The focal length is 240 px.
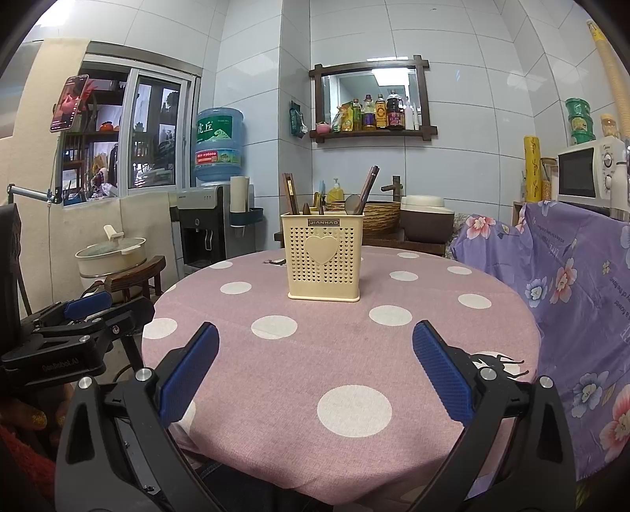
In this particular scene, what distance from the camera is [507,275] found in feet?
2.261

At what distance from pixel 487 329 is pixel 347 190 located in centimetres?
126.3

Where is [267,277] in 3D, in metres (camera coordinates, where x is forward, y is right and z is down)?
(0.565, -0.113, 0.055)

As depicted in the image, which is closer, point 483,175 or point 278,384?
point 278,384

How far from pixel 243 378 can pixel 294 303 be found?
20.6cm

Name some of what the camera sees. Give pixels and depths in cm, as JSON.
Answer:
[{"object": "round pink polka-dot table", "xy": [315, 354], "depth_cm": 28.3}, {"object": "cream perforated utensil holder", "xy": [322, 258], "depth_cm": 41.5}]

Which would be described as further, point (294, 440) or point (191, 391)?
point (294, 440)

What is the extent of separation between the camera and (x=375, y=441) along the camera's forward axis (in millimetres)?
153

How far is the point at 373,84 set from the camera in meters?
1.209

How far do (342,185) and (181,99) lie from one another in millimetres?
1139

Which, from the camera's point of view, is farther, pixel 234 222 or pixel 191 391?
pixel 234 222

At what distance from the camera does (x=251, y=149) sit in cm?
119.1

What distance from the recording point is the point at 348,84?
1.269 meters

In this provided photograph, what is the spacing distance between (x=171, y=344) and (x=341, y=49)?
1.808 meters

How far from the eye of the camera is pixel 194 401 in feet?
0.625

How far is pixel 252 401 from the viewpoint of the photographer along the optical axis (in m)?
0.203

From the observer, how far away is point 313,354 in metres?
0.284

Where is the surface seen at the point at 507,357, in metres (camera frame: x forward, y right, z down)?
(0.220, 0.250, 0.135)
